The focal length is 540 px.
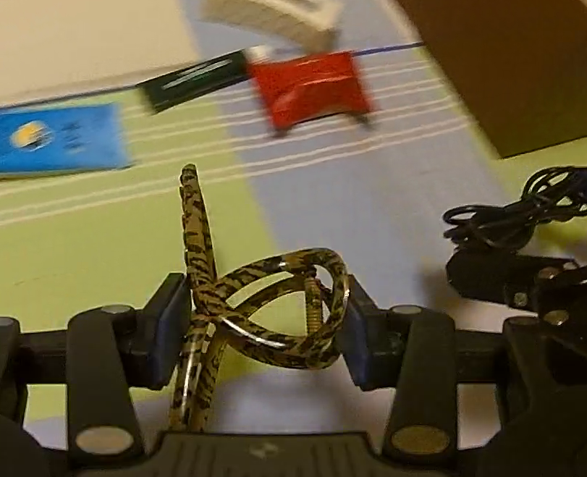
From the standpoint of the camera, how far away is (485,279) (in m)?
0.18

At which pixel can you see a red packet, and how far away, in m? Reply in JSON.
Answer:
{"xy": [314, 89], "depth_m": 0.286}

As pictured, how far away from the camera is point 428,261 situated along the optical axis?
0.27 meters

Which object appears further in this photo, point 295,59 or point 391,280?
point 295,59

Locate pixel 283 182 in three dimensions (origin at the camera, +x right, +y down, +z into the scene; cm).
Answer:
(-0.5, -2.9, 27.9)

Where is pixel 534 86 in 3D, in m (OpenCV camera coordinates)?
(0.135, -0.080, 0.271)

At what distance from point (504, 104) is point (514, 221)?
126mm

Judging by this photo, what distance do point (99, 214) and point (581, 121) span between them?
0.30 m

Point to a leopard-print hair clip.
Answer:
[252,302]

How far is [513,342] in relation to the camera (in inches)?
3.61

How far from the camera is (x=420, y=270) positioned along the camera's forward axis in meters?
0.27

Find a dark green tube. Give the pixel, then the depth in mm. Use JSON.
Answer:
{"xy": [195, 77], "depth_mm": 293}

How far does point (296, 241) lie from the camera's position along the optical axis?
0.26 meters

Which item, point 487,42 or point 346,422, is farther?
point 487,42

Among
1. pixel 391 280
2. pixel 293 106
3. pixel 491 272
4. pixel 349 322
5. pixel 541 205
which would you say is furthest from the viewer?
pixel 293 106

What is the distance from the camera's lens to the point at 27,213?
23.9 centimetres

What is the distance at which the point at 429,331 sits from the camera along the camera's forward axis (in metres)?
0.10

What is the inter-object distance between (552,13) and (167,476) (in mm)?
275

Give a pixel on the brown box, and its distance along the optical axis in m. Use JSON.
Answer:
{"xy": [549, 13], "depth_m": 0.243}

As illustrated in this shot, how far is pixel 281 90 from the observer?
289mm

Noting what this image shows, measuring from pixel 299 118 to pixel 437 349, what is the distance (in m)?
0.22
